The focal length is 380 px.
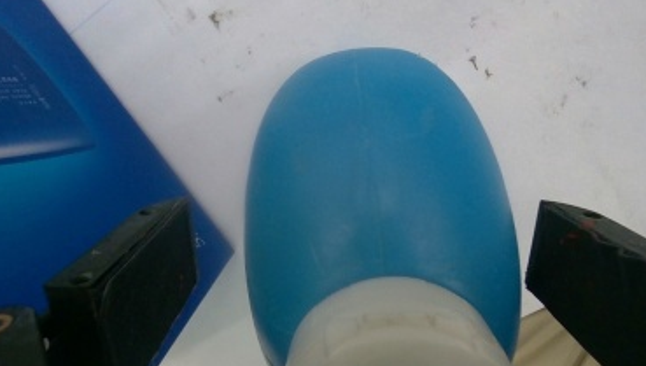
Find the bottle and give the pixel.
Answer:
(375, 181)

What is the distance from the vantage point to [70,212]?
5.97 inches

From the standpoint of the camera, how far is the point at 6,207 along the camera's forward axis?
129 millimetres

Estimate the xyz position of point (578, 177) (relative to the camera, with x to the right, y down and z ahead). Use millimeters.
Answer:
(152, -3, 225)

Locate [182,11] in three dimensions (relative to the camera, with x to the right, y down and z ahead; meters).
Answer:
(-0.076, -0.094, 0.208)

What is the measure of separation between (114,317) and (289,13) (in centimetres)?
18.3

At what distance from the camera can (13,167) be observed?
14.0 centimetres

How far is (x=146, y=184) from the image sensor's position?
0.668 ft

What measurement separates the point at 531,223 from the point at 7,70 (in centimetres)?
28.3

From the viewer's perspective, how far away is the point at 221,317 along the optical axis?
0.261 meters

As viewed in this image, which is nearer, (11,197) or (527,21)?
(11,197)

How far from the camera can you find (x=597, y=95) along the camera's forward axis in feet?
0.693

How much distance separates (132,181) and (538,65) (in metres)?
0.225

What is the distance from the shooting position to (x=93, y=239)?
0.507 ft

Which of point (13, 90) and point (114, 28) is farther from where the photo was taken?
point (114, 28)

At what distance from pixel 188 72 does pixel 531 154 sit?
0.204 m

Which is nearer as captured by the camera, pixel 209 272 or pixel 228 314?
pixel 209 272

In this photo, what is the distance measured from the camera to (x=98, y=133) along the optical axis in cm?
19.2
